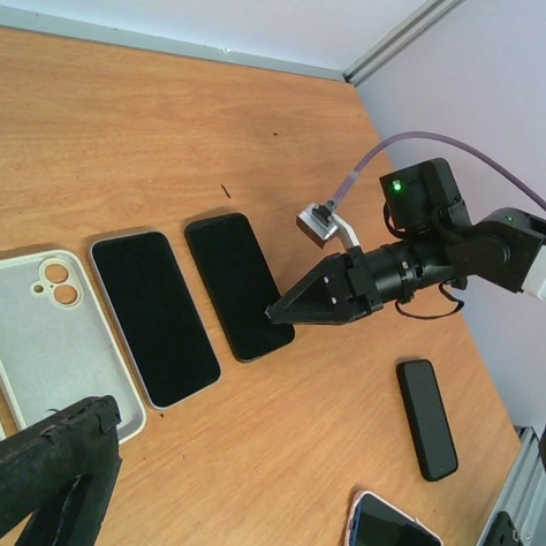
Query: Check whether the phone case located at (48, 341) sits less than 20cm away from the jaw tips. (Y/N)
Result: N
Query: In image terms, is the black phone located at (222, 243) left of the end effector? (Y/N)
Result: Y
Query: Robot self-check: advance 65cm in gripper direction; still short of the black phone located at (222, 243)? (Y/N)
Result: N
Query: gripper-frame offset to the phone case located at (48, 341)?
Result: 20.1cm left, 11.4cm down, 18.7cm forward
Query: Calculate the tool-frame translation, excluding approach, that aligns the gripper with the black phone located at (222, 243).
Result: 11.2cm left, 10.6cm down
